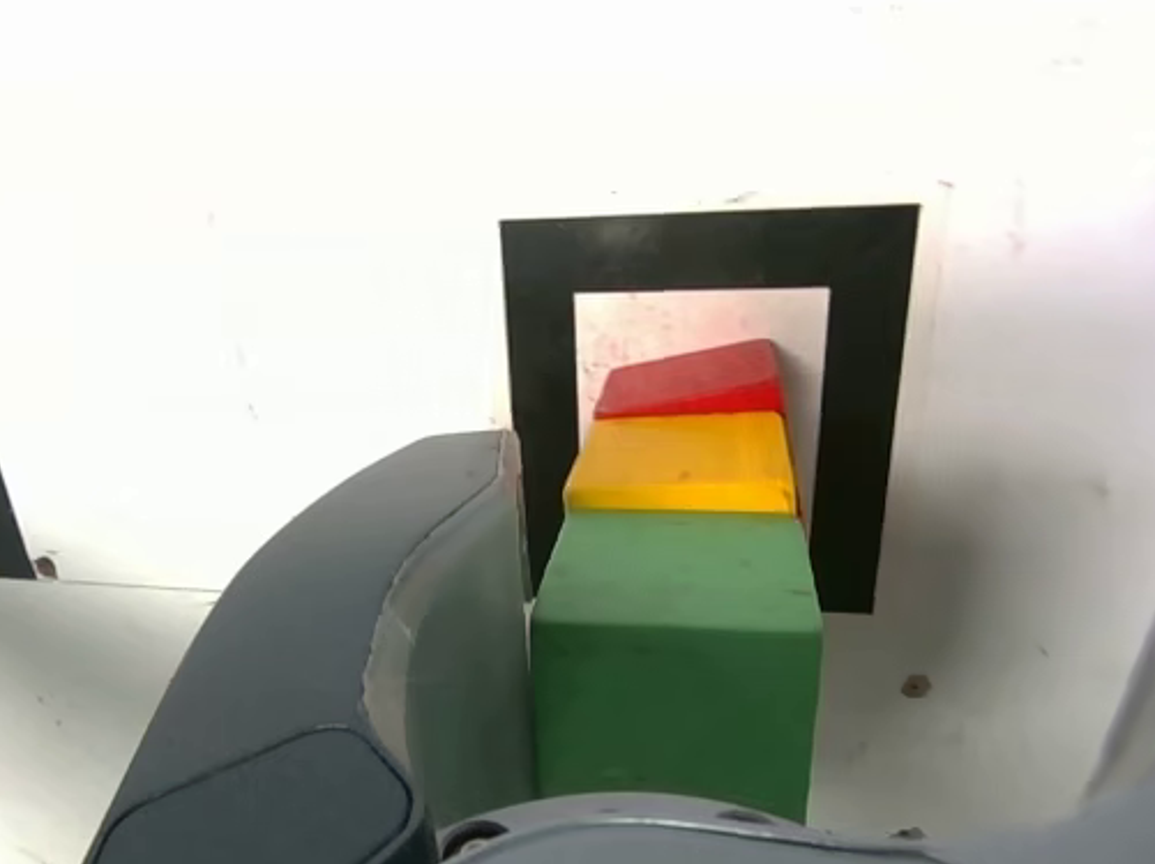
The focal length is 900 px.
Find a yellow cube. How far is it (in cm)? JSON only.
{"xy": [658, 464], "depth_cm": 17.6}
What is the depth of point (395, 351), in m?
0.24
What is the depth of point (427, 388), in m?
0.25
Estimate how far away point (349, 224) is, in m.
0.23
